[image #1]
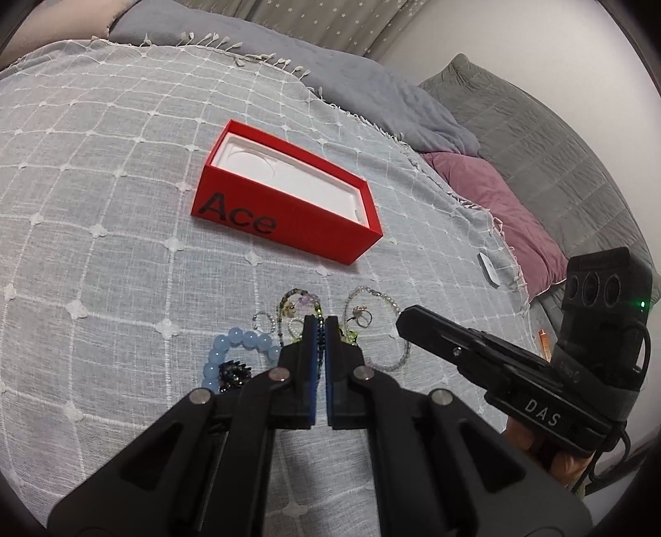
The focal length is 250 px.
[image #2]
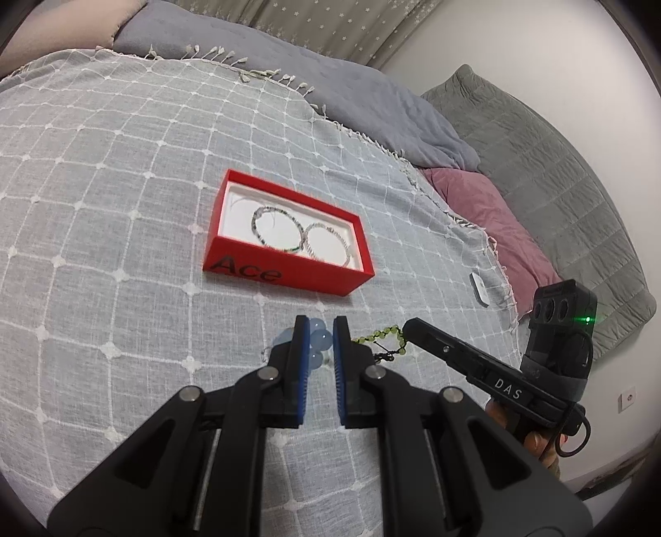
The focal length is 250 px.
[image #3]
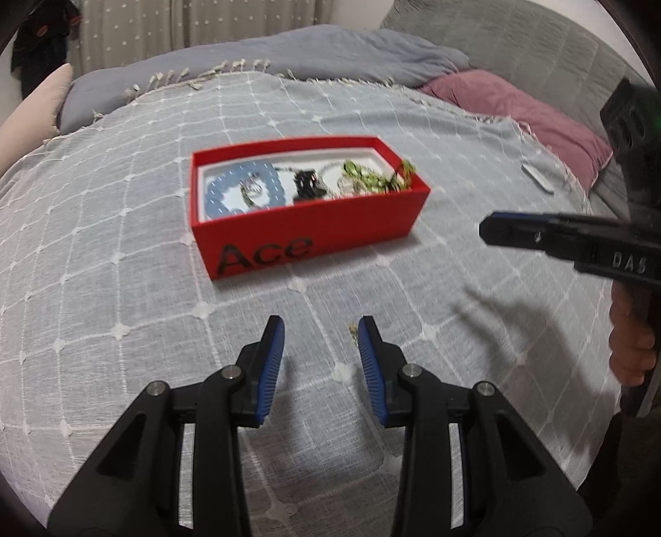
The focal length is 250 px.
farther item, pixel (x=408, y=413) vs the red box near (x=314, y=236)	The red box near (x=314, y=236).
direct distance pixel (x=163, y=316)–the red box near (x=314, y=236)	0.123 m.
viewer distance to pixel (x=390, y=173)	0.221 m.
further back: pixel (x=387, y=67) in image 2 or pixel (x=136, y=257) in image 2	Pixel (x=387, y=67) in image 2.
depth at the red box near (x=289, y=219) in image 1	0.220 m.
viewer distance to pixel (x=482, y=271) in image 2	0.643 m.
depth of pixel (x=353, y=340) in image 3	0.163 m.
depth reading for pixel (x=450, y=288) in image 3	0.195 m.
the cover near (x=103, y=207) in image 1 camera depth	0.159 m.
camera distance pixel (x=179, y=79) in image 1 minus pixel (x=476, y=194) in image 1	-0.395 m.
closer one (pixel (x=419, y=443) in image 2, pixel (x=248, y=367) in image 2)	Pixel (x=419, y=443) in image 2.
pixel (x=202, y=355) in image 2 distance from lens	0.191 m.
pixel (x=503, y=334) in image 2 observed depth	0.554 m.
